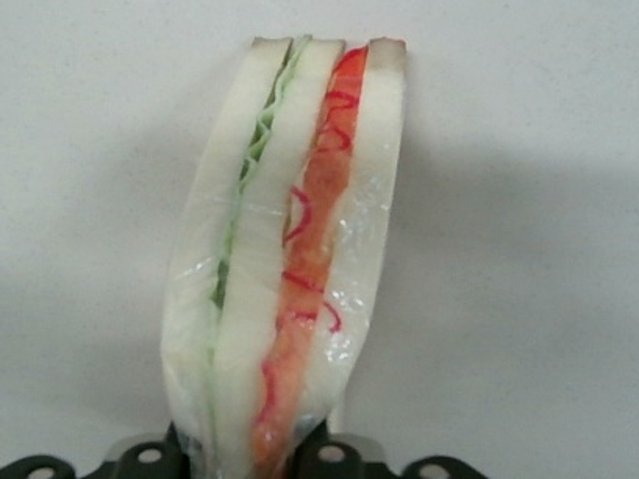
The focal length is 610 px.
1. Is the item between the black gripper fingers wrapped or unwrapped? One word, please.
Wrapped
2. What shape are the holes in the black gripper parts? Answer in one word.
Round
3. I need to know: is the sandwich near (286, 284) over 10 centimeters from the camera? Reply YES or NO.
YES
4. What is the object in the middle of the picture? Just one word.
Sandwich
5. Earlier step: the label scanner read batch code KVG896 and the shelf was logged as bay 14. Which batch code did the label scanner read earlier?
Batch code KVG896
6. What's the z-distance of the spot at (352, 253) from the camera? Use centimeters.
13.5 centimeters
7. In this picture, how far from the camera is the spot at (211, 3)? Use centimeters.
17.8 centimeters
